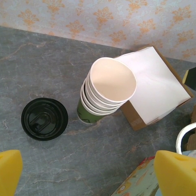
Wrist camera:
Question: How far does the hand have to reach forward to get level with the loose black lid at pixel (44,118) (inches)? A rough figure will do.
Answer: around 9 in

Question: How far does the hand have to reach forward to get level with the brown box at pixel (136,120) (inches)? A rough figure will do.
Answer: around 11 in

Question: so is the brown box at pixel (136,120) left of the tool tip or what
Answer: nope

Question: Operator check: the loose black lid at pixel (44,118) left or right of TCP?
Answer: left

